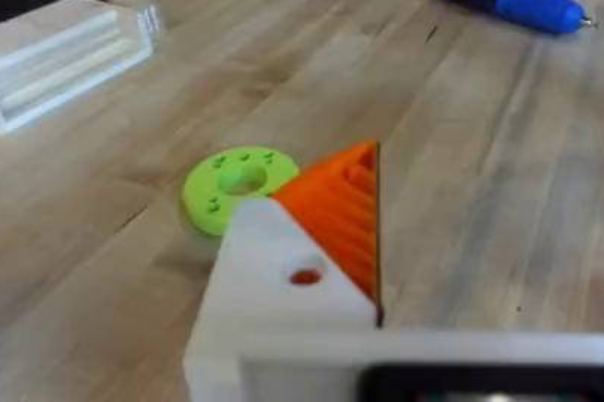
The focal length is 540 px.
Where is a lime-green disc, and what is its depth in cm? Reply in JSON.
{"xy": [245, 171], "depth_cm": 43.0}
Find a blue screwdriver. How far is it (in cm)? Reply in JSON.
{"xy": [543, 9], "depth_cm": 64.2}
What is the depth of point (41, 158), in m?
0.467
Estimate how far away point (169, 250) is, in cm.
38.3
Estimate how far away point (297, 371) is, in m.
0.091
